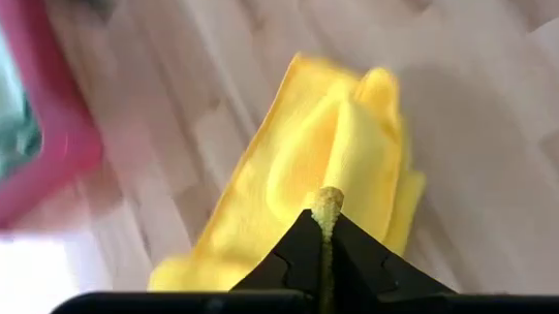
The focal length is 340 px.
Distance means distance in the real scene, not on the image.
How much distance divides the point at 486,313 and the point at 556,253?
24.1 cm

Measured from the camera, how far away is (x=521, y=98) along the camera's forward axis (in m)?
0.225

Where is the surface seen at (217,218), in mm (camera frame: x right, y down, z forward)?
(-48, 48, 264)

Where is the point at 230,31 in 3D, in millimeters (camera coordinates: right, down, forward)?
(-42, -109, 297)

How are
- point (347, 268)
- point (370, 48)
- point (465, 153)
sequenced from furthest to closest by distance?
point (370, 48) > point (465, 153) > point (347, 268)

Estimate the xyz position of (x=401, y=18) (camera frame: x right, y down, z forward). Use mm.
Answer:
(94, -107, 256)

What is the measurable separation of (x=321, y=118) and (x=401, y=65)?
8.2 centimetres

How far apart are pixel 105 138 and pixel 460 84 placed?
30.8 cm

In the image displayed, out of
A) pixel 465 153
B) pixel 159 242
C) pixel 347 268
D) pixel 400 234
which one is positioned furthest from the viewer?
pixel 159 242

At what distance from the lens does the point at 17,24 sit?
312 mm

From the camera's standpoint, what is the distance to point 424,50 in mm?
248

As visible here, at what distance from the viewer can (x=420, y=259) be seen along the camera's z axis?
9.07 inches

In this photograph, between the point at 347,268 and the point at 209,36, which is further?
the point at 209,36

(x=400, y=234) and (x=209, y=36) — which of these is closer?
(x=400, y=234)

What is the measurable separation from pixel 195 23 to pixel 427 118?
0.708 ft

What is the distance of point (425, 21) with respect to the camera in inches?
9.86

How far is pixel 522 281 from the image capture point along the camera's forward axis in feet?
0.690

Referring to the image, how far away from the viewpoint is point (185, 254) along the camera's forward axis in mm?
281

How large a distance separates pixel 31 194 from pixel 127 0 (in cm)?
20.7

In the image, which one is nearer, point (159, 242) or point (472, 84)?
point (472, 84)

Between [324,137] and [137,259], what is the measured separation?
19.9 cm

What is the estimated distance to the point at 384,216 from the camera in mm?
193

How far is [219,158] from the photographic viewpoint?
28.5cm
